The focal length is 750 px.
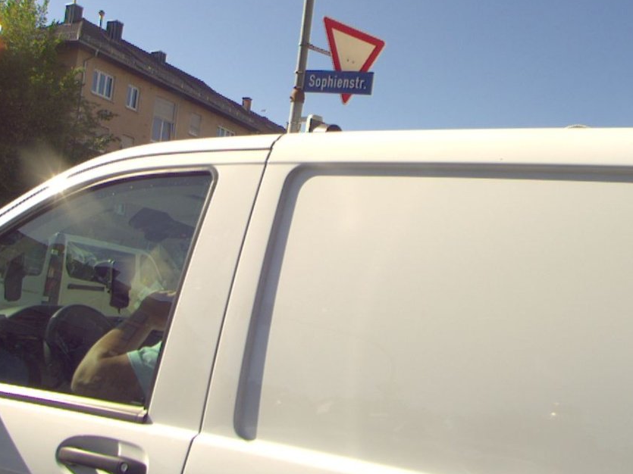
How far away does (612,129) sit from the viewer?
1263 mm

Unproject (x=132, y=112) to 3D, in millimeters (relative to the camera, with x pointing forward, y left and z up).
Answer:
(40898, 10255, 6589)

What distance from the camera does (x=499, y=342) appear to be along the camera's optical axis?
1.55 metres

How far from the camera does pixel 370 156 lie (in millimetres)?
1371

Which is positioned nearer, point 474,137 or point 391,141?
point 474,137

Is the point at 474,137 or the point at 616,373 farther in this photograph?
the point at 616,373

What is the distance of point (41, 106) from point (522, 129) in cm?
2477

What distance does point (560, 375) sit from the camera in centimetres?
150

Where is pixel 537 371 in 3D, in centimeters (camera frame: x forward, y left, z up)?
(152, -43, -26)

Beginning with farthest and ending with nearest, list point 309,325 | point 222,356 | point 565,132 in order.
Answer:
1. point 222,356
2. point 309,325
3. point 565,132

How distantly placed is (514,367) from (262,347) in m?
1.97

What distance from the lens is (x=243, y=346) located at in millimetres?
3346

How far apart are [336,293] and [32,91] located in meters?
23.7

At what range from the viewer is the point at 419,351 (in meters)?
1.61

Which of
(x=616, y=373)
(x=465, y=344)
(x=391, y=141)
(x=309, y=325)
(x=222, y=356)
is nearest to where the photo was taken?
(x=391, y=141)

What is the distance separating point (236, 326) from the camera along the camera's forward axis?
3364mm

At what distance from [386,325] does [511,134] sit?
1.77ft

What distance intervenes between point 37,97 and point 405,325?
24.6 metres

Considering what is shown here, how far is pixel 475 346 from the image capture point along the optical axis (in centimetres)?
155

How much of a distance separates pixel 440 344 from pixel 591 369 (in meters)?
0.29

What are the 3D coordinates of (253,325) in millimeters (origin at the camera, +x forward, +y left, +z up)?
(3278, 285, -377)

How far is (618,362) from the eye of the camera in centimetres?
146

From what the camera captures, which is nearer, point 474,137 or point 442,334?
point 474,137
